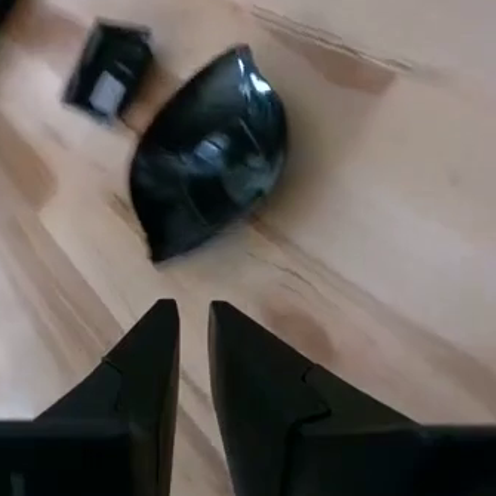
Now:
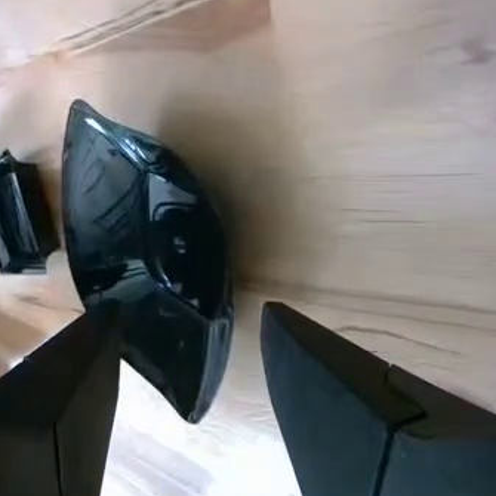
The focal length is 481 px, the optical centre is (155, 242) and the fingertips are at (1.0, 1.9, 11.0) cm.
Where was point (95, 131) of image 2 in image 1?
[239, 70]
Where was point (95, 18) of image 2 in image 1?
[283, 11]
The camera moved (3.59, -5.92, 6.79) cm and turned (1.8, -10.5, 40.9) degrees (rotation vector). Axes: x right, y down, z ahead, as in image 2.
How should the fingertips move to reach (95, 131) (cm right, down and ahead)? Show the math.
Same point in image 1: (239, 70)
Lens distortion: small
Corrected for the turn = (239, 70) rotated by (-1.8, 10.5, -40.9) degrees = (192, 38)
Disparity in x = 192 - 95 = 97 px
Pixels from centre = 192 - 155 = 37 px
Depth = (focal length * move right - pixels from centre * move ahead) / disparity = (481 * 3.59 - 37 * 6.79) / 97 = (1726.79 - 251.23) / 97 = 1475.56 / 97 = 15.2 cm
Right of the camera = (x - centre x) * depth / focal length = (95 - 155) * 15.2 / 481 = -1.9 cm
Down from the camera = (y - centre y) * depth / focal length = (131 - 242) * 15.2 / 481 = -3.5 cm
Offset = (right, down, depth) - fingertips = (-1.9, -3.5, 15.2) - (1.0, 1.9, 11.0) = (-2.9, -5.4, 4.2) cm
Between the fingers? no
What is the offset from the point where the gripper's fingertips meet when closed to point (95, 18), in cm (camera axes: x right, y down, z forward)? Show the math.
Same point in image 1: (283, 11)
Lens distortion: small
Corrected for the turn = (283, 11) rotated by (-1.8, 10.5, -40.9) degrees = (186, -37)
Disparity in x = 186 - 95 = 91 px
Pixels from centre = 186 - 155 = 31 px
Depth = (focal length * move right - pixels from centre * move ahead) / disparity = (481 * 3.59 - 31 * 6.79) / 91 = (1726.79 - 210.49) / 91 = 1516.3 / 91 = 16.7 cm
Right of the camera = (x - centre x) * depth / focal length = (95 - 155) * 16.7 / 481 = -2.1 cm
Down from the camera = (y - centre y) * depth / focal length = (18 - 242) * 16.7 / 481 = -7.8 cm
Offset = (right, down, depth) - fingertips = (-2.1, -7.8, 16.7) - (1.0, 1.9, 11.0) = (-3.1, -9.7, 5.7) cm
Between the fingers? no
